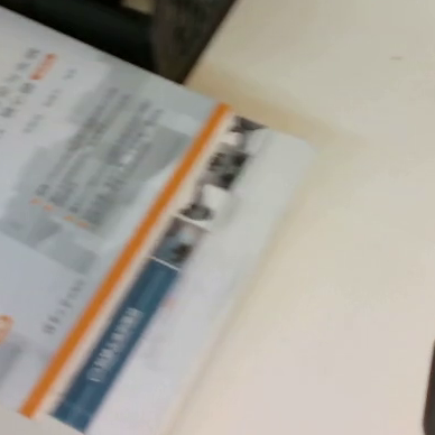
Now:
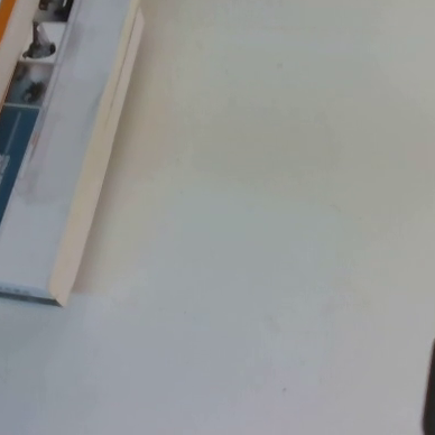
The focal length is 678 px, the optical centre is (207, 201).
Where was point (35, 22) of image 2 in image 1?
[199, 182]
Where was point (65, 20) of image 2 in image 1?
[228, 188]
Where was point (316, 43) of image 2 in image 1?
out of view
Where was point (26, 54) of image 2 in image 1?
[183, 211]
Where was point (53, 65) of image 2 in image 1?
[205, 231]
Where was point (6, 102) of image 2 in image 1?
[152, 256]
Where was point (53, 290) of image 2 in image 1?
out of view
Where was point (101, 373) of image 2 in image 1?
out of view
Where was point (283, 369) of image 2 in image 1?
out of view
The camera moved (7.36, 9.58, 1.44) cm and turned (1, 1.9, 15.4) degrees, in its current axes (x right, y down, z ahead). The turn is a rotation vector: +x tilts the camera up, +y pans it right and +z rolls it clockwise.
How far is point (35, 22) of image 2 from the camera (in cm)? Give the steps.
Match in image 1: (199, 182)
Lens distortion: small
Without the rotation = (199, 182) rotated by (-1, -1.9, -15.4) degrees = (174, 199)
Shift in y = 199 - 22 = 177 px
Pixels from centre = 199 - 201 = -2 px
Depth = (focal length · move down - pixels from centre · move ahead) / shift = (678 · 9.58 - (-2) · 1.44) / 177 = (6495.24 - (-2.88)) / 177 = 6498.12 / 177 = 36.7 cm
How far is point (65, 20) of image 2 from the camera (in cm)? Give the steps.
Match in image 1: (228, 188)
Lens distortion: small
Without the rotation = (228, 188) rotated by (-1, -1.9, -15.4) degrees = (203, 198)
Shift in y = 198 - 20 = 178 px
Pixels from centre = 198 - 201 = -3 px
Depth = (focal length · move down - pixels from centre · move ahead) / shift = (678 · 9.58 - (-3) · 1.44) / 178 = (6495.24 - (-4.32)) / 178 = 6499.56 / 178 = 36.5 cm
